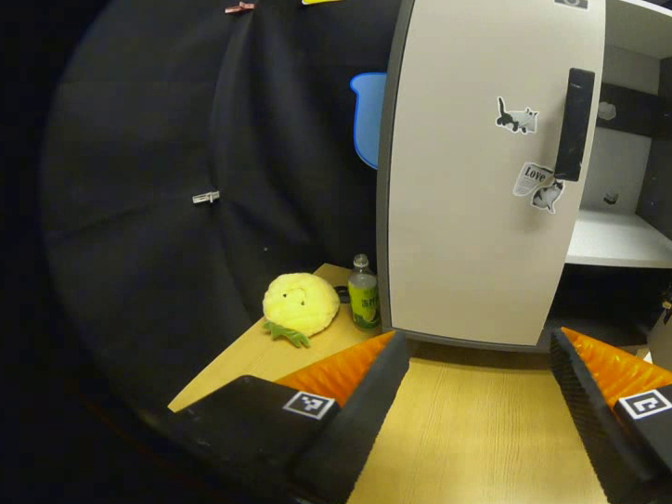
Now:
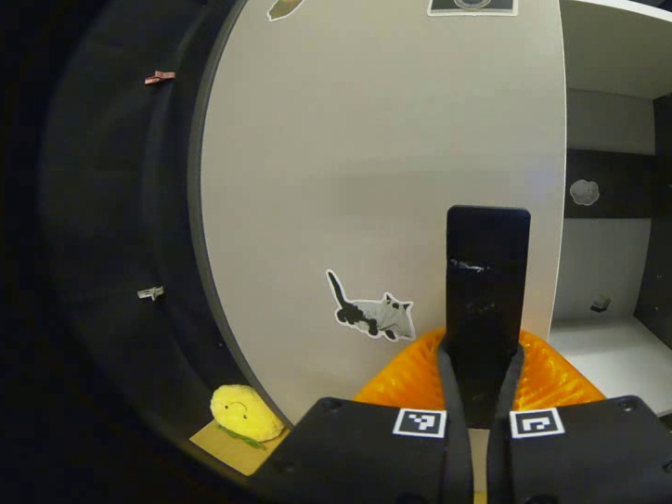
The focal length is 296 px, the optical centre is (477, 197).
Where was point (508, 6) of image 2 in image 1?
[585, 7]
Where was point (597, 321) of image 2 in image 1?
[609, 211]
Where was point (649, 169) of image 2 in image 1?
[653, 103]
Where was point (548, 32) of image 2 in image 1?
[603, 19]
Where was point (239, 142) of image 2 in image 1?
[448, 40]
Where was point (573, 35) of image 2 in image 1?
[614, 19]
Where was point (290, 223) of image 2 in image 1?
[481, 79]
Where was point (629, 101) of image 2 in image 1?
[646, 58]
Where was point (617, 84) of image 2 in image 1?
[637, 46]
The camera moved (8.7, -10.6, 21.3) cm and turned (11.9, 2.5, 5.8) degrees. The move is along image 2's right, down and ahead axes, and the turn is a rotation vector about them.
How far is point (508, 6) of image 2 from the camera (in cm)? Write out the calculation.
In image 1: (585, 7)
Lens distortion: too large to triangulate
Estimated depth ≈ 13.9 cm
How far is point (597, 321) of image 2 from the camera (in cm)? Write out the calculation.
In image 1: (609, 211)
Lens distortion: too large to triangulate
Estimated depth ≈ 46.6 cm
